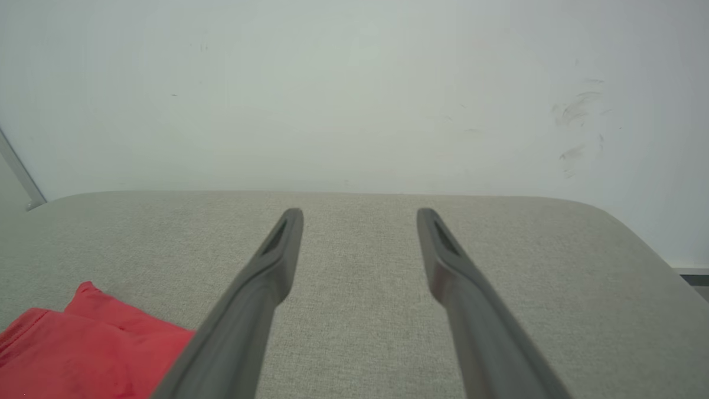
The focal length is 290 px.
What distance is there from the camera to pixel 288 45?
1.848ft

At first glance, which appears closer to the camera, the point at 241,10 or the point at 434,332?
the point at 434,332

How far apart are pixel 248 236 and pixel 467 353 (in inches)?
15.40

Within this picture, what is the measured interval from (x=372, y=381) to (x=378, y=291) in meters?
0.093

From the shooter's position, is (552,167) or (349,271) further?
(552,167)

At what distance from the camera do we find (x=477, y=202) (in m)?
0.476

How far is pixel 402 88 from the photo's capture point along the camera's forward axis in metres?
0.574

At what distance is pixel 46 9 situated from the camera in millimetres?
589

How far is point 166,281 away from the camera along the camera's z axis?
34.1cm

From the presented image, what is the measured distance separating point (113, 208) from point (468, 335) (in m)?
0.664

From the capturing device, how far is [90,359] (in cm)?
23.1

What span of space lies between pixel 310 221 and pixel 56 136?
2.740 feet

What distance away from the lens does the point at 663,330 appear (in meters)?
0.258

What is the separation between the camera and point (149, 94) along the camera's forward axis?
0.654 m

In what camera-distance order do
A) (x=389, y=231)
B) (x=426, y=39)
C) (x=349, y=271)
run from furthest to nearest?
(x=426, y=39)
(x=389, y=231)
(x=349, y=271)

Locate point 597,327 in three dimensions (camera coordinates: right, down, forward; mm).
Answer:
(233, 123, 264)

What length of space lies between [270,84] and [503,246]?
0.533 metres

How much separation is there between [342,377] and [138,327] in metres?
0.204

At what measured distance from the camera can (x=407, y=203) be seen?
479 millimetres

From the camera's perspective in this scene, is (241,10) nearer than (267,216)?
No

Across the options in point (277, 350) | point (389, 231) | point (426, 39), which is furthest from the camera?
point (426, 39)

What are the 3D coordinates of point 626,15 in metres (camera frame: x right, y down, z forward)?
(0.470, -0.319, 0.463)

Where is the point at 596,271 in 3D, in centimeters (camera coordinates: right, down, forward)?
(28.4, 8.5, 32.5)
